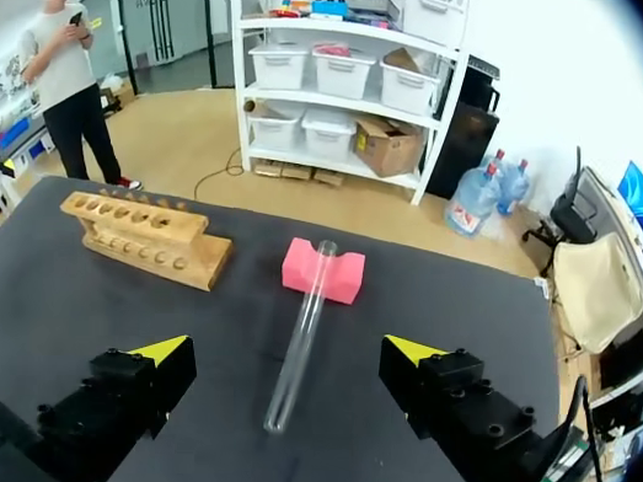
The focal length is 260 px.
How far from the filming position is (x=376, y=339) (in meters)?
0.26

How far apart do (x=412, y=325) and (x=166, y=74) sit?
14.007ft

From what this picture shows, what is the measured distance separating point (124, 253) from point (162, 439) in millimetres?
231

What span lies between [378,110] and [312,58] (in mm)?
482

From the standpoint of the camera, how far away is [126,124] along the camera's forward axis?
86.26 inches

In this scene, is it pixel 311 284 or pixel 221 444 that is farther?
pixel 311 284

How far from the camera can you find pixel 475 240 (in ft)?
4.87

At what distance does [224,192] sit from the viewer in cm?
151.7

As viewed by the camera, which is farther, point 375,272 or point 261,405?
point 375,272

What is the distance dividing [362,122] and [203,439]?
1442 millimetres

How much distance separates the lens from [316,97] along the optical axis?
1212 millimetres

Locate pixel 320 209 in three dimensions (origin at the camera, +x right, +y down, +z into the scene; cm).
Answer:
(-0.6, -17.8, 147.5)

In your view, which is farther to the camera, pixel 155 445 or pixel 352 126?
pixel 352 126

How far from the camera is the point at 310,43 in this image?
1339 millimetres

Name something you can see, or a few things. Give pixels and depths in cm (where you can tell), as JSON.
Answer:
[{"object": "test tube", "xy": [299, 343], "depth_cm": 24.5}, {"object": "rack", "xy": [148, 236]}, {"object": "pink block", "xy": [344, 279], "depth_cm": 25.5}]

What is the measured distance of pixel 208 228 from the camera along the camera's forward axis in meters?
0.33

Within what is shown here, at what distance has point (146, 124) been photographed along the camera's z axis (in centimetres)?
216.4

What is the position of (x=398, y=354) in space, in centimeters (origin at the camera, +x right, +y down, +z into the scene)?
(3.0, 4.3, 8.9)
